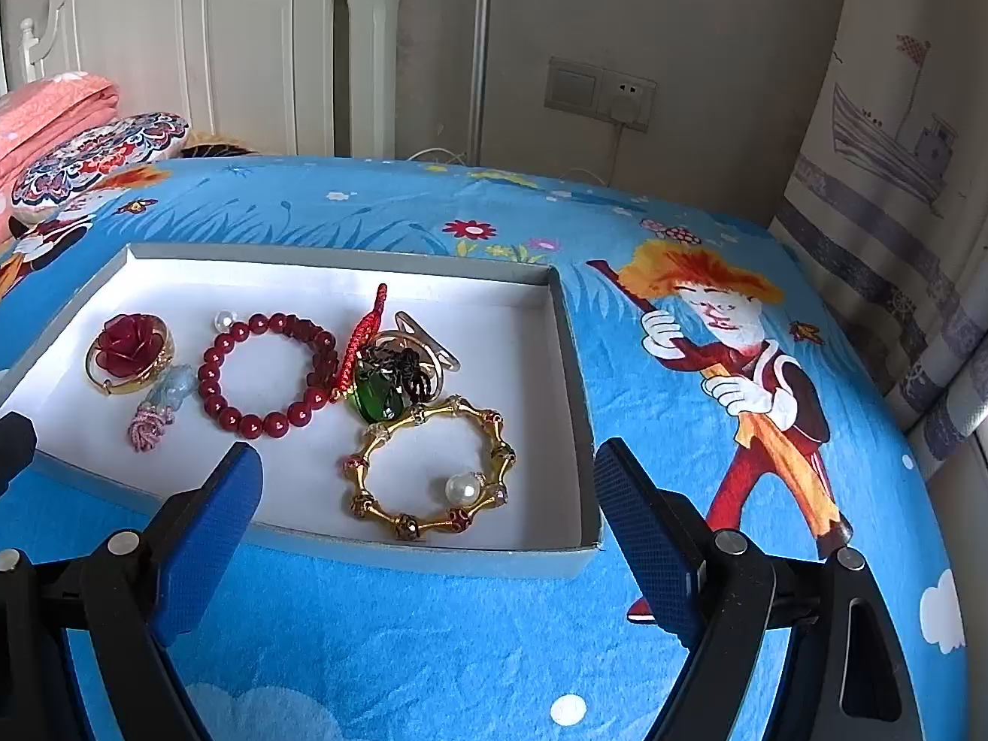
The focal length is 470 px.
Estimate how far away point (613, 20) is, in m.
0.56
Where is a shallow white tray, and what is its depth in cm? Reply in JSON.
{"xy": [503, 322], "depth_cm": 26.5}
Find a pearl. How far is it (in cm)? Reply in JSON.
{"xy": [462, 488], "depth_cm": 17.5}
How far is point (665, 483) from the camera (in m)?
0.19
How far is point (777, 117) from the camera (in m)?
0.53
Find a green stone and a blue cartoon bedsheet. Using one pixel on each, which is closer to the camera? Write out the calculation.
Green stone: at (378, 400), depth ~ 20.7 cm
Blue cartoon bedsheet: at (353, 685), depth ~ 12.2 cm
Depths: 12.2 < 20.7
Closer: blue cartoon bedsheet
